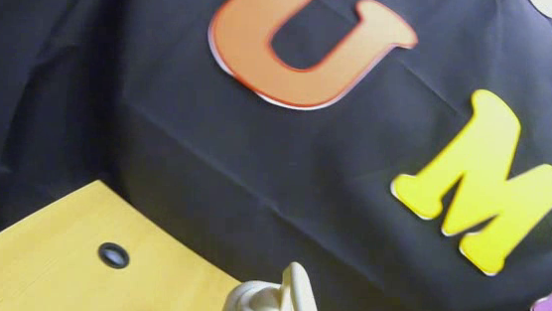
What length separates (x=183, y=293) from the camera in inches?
17.74

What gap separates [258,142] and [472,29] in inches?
17.84

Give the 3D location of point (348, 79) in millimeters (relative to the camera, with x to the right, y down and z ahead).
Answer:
(115, -142, 492)

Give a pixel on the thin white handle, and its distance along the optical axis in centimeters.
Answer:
[302,298], 12.0 centimeters

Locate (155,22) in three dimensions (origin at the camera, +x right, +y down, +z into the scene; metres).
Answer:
(-0.216, -0.269, 0.481)

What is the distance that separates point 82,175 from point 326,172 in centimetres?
48.1

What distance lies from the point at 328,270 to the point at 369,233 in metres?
0.112

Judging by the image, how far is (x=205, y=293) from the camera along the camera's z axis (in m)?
0.478

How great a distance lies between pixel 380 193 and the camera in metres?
0.510

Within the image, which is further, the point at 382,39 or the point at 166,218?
the point at 166,218

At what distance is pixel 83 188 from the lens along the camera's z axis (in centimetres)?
51.2

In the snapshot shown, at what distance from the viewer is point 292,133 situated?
511 millimetres

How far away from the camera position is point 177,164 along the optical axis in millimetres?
531

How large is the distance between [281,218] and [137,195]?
10.88 inches

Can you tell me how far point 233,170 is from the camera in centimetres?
52.6

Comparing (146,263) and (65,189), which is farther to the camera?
(65,189)

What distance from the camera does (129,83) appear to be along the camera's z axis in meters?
0.512
